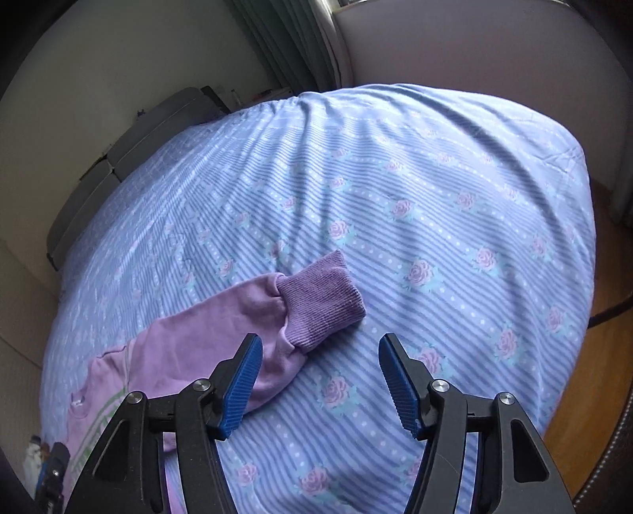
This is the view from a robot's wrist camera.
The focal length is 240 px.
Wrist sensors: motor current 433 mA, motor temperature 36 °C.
Report the depth value at pixel 209,311. No need to be exact.
About 23 centimeters.
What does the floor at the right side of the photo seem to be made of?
Wood
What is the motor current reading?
433 mA
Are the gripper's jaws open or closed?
Open
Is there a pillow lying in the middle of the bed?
No
